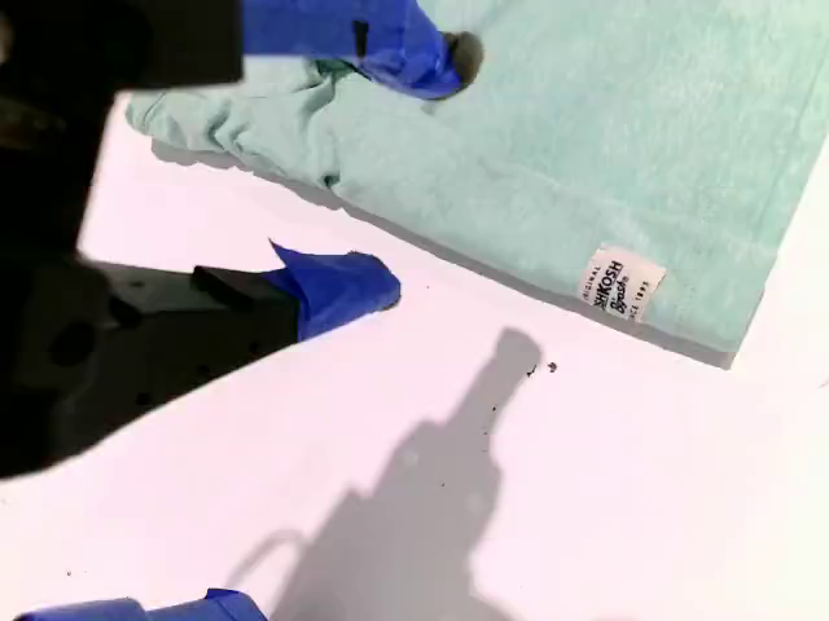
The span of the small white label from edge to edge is 19 mm.
